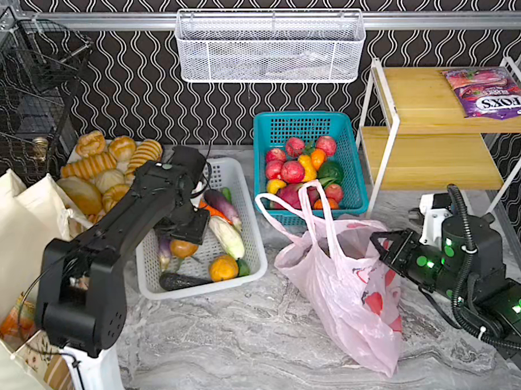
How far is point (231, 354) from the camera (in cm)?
86.7
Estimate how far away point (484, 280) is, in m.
0.53
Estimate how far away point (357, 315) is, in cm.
72.8
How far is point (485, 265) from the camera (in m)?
0.52
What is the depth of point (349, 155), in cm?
109.7
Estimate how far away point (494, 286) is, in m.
0.55
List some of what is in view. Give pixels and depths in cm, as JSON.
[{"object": "green round fruit", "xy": [329, 171], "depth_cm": 109.5}, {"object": "purple Fox's candy bag", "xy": [493, 91], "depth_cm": 82.2}, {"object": "white wooden two-tier shelf", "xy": [423, 128], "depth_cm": 80.5}, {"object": "striped long bread back", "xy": [86, 167], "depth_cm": 113.2}]
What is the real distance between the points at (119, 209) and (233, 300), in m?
0.44
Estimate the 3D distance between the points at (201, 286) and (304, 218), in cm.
25.0
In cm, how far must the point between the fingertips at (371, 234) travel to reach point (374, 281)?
10.3
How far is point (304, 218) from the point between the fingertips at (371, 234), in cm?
12.3
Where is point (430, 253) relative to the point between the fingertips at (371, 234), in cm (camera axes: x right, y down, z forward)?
5.4, 1.7, -11.6
